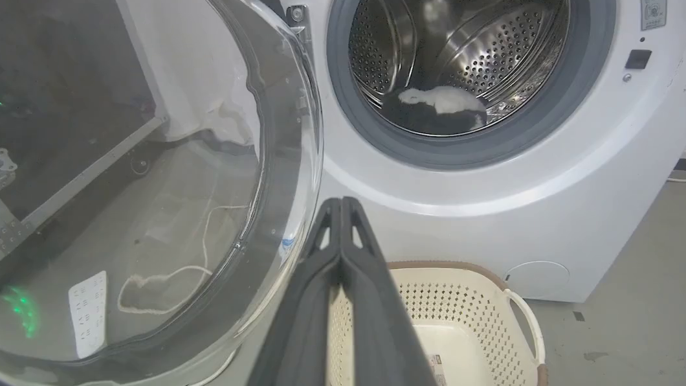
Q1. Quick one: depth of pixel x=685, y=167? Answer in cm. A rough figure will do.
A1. 91 centimetres

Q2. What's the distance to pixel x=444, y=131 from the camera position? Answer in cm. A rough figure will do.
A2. 56 centimetres

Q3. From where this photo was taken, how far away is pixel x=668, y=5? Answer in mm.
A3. 314 millimetres

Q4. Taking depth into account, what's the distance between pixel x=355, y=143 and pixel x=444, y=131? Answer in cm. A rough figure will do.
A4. 18 centimetres

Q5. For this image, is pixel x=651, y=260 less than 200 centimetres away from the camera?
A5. yep

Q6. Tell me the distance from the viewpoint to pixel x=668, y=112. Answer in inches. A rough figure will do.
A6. 14 inches

